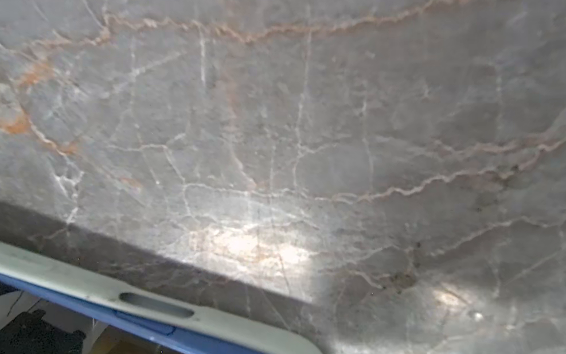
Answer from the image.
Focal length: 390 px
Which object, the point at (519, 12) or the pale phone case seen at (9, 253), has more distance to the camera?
the pale phone case seen at (9, 253)

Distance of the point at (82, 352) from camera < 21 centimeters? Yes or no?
yes

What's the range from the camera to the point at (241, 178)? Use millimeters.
101 millimeters

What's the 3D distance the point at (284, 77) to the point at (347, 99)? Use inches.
0.6 inches

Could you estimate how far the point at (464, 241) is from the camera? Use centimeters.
9.0 centimeters

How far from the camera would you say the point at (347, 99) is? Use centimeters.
8.8 centimeters

